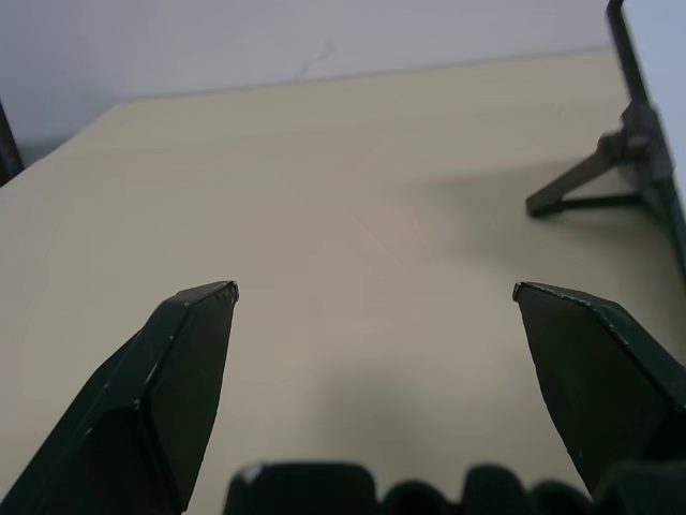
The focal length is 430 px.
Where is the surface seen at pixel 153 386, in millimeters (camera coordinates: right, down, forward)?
(-27, 18, 60)

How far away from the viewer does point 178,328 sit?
0.227 feet

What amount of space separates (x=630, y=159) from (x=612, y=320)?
0.428 ft

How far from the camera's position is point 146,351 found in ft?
0.214

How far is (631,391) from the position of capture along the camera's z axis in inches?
2.57

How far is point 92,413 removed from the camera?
0.057 m

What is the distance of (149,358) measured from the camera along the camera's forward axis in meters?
0.064

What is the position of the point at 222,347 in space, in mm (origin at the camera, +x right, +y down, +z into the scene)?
(-26, 19, 92)

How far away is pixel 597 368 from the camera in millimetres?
73

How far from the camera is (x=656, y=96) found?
0.168m

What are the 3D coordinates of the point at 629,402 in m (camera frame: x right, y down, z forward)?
(0.045, 0.023, 0.066)

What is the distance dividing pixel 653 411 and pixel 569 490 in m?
0.018

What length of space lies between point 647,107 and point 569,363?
0.141 m

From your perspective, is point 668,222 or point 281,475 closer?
point 281,475

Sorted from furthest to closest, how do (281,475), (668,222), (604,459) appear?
(668,222) > (604,459) > (281,475)

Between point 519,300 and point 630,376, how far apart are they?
0.041 metres

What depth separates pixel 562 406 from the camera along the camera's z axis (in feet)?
0.271

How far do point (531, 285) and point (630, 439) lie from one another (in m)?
0.041

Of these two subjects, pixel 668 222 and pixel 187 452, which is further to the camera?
pixel 668 222

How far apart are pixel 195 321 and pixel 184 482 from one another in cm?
2.6

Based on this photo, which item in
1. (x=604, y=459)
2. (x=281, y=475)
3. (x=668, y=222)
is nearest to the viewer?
(x=281, y=475)

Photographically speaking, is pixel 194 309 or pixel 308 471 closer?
pixel 308 471

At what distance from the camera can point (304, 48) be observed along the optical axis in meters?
0.608
